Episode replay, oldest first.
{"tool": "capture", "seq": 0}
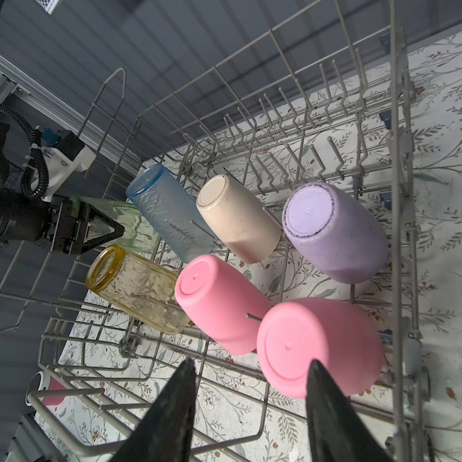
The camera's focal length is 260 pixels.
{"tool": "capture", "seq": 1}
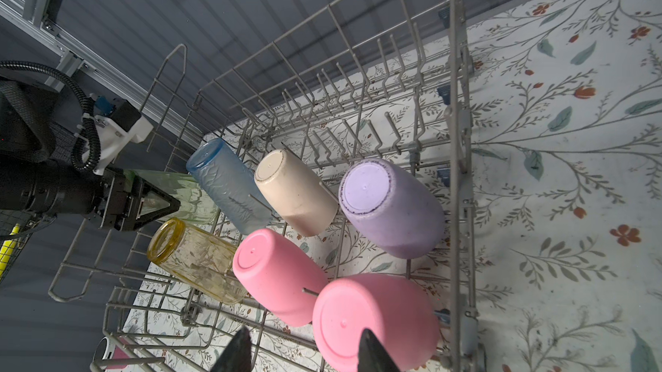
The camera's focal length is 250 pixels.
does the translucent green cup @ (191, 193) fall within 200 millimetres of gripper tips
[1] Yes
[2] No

[2] No

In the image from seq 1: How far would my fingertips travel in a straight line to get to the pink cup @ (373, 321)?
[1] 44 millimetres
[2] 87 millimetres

[2] 87 millimetres

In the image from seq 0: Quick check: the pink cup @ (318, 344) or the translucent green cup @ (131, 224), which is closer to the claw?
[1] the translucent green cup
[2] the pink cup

[2] the pink cup

